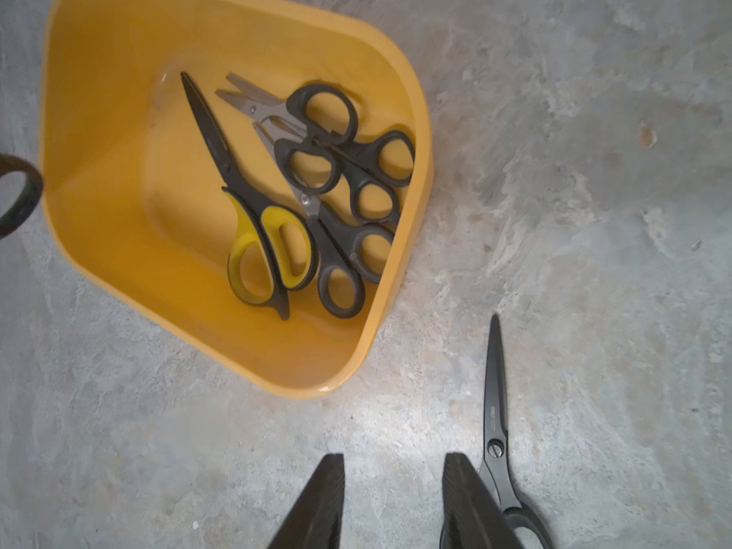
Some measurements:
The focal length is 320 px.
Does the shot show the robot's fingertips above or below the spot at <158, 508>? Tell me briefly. In the shot, the robot's fingertips are above the spot at <158, 508>.
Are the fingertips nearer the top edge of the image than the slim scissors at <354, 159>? No.
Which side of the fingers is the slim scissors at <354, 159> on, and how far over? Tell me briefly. 0.026 metres left, more or less.
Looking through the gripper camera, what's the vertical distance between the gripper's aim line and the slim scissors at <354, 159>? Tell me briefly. Around 0.060 metres up, I think.
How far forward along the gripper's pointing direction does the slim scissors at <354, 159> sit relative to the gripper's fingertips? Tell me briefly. 0.148 metres from the fingertips.
